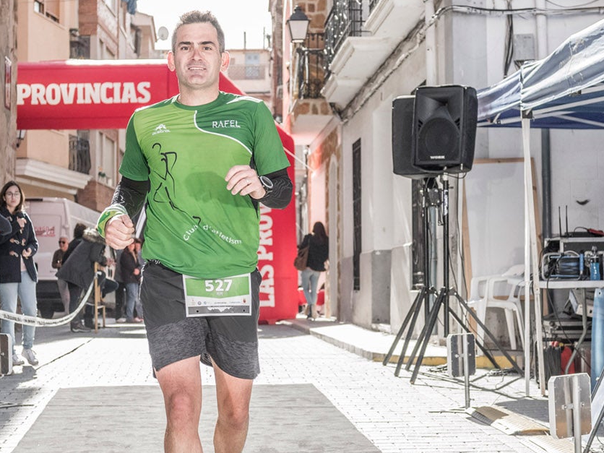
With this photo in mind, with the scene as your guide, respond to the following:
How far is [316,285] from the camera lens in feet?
81.7

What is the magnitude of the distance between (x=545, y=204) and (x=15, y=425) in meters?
7.14

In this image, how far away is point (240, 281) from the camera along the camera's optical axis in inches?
172

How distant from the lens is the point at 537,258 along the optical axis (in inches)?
503

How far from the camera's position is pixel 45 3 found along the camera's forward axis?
38340mm

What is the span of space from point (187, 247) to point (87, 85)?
16442mm

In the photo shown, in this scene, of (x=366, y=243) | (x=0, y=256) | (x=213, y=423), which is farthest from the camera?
(x=366, y=243)

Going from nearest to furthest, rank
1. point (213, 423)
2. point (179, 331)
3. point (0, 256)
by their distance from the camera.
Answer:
1. point (179, 331)
2. point (213, 423)
3. point (0, 256)

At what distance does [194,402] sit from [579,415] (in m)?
2.57

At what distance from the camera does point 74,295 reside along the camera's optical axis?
66.0 ft

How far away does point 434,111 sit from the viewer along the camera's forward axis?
32.9ft

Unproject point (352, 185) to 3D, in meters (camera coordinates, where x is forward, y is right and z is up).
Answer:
(22.62, 0.95, 0.78)

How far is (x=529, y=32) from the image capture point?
1350cm

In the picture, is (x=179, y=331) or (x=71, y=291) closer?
(x=179, y=331)

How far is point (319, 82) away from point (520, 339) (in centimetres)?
1219

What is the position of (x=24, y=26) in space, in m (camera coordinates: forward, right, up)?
(34.57, -8.10, 5.84)

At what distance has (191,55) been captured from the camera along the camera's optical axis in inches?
175

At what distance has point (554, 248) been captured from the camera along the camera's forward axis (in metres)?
10.6

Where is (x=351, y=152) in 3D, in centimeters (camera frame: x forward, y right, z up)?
(2301, 96, 142)

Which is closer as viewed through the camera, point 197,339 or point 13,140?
point 197,339

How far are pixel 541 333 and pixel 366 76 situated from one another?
1130 centimetres

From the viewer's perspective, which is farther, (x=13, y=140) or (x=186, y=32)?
(x=13, y=140)

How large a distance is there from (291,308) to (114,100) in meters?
4.88
